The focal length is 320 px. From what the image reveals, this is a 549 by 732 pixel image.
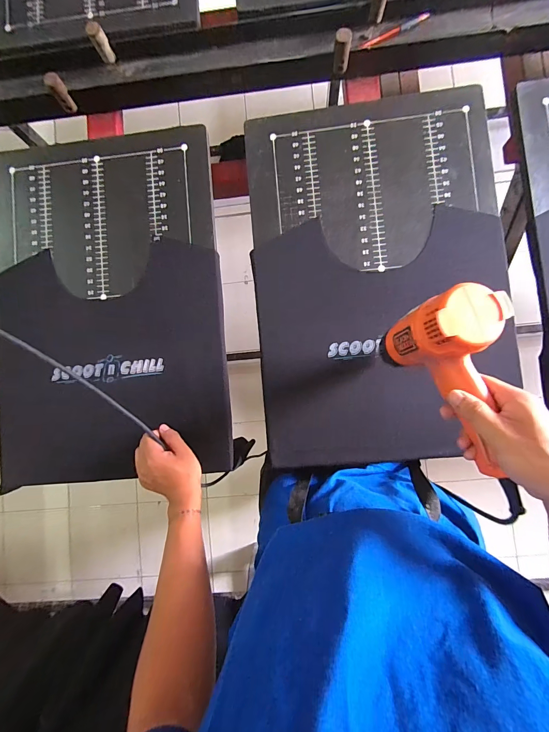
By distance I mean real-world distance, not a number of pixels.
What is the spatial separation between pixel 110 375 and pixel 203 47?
0.62 m

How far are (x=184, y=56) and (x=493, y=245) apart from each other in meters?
0.64

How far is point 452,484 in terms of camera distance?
2.146 ft

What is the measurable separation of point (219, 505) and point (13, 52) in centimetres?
149.8

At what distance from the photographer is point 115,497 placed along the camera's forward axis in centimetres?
148.0

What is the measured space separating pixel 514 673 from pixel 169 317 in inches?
21.79

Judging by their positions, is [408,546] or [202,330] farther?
[202,330]

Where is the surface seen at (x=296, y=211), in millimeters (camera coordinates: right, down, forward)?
(37, -262, 547)

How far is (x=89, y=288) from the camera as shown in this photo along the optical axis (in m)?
0.56

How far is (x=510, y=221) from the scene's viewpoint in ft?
2.42

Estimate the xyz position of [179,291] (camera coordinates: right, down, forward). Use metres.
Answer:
(-0.162, -0.127, 0.552)

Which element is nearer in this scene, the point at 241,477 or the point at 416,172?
the point at 416,172

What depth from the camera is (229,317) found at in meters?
0.87

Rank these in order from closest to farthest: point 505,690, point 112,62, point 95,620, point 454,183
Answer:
point 505,690, point 454,183, point 112,62, point 95,620

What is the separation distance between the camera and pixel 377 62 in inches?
21.92

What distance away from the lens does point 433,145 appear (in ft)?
1.76

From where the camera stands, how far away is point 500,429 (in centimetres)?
28.2

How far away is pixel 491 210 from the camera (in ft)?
1.70

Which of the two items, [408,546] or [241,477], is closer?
[408,546]

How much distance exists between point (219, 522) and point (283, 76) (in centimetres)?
151.3

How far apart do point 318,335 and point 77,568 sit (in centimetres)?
167.3

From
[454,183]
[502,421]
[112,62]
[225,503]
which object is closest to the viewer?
[502,421]

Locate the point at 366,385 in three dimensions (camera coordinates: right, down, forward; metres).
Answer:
(0.149, 0.032, 0.524)
